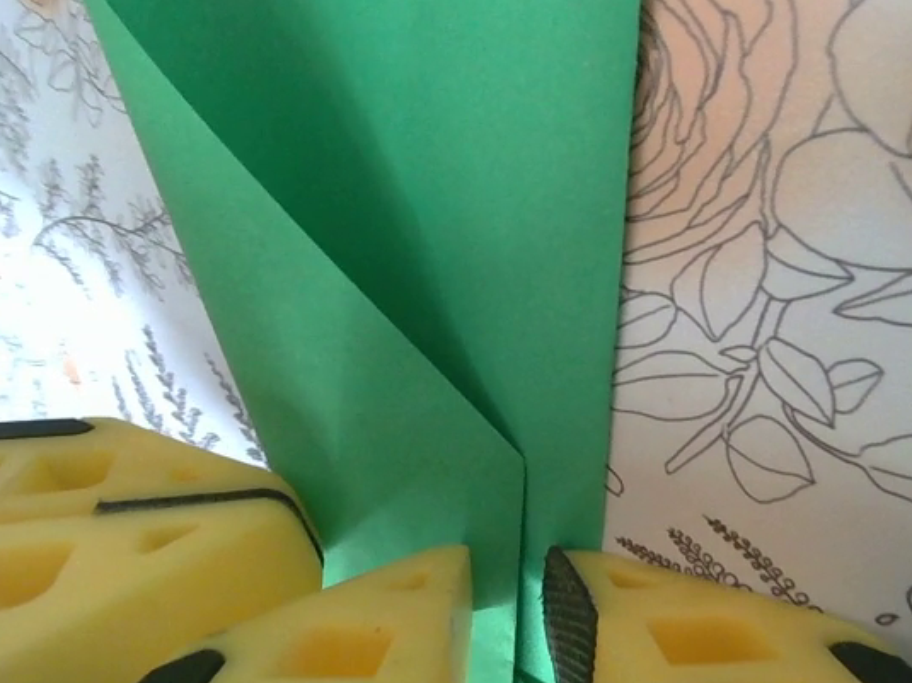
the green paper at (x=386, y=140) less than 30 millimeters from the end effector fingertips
no

